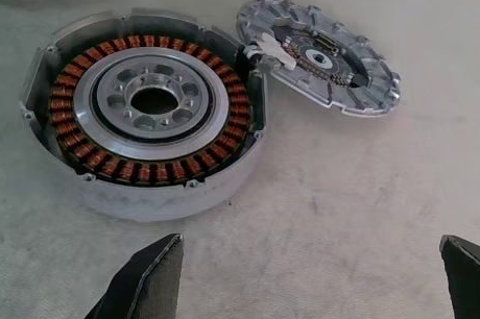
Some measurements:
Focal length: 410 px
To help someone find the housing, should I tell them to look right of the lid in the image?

No.

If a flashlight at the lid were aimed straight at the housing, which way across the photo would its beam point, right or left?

Left.

